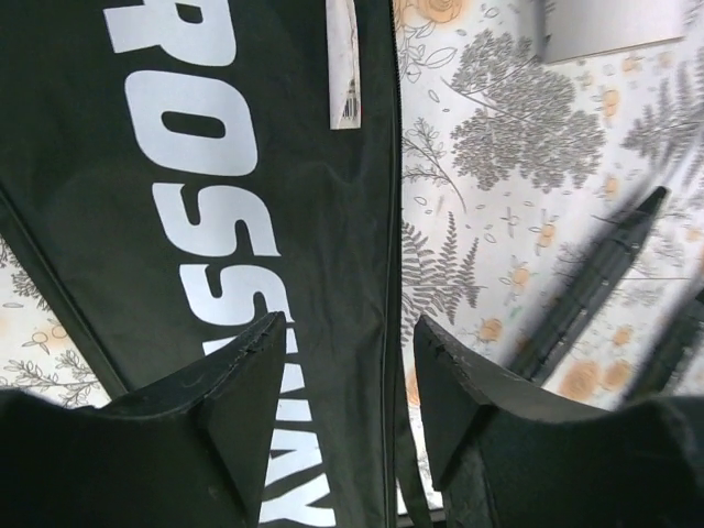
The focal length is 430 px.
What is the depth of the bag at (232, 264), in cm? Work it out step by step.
Physical span ≈ 18.2 cm
Opposite edges: (22, 264), (391, 264)
Span in the image = 391 − 22 = 369 px
Distance from the camera = focal length × physical span / span in the image = 430 × 18.2 / 369 = 21.2 cm
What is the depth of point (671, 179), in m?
0.326
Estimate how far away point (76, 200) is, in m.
0.190
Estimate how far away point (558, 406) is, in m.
0.072
